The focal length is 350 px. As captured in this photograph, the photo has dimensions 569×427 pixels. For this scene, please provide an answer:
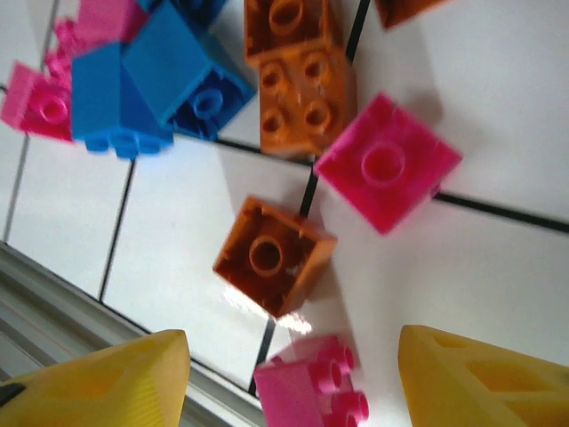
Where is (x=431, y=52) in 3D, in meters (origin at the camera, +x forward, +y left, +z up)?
(0.121, -0.051, 0.058)

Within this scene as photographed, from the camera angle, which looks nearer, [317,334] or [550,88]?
[550,88]

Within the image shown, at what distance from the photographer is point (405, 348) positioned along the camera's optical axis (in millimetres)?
88

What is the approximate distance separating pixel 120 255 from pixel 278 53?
12.9cm

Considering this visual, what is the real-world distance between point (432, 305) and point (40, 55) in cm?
26.6

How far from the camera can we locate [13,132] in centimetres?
23.1

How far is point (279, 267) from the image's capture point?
11.8 cm

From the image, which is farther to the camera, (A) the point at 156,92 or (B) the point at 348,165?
(A) the point at 156,92

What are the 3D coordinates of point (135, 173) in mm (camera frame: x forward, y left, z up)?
(181, 77, 22)

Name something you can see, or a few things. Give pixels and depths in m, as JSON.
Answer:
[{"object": "pink brick", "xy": [310, 391], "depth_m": 0.108}]

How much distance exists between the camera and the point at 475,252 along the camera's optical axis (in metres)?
0.112

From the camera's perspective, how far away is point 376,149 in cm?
10.8

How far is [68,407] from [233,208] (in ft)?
0.339

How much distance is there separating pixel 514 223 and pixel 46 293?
0.782 feet

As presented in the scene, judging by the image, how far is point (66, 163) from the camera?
0.676 ft

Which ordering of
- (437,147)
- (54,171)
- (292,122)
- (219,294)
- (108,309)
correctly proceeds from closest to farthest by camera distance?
(437,147) < (292,122) < (219,294) < (108,309) < (54,171)

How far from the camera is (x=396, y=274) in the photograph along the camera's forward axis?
123mm

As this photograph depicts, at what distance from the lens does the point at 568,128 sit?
10.4 centimetres
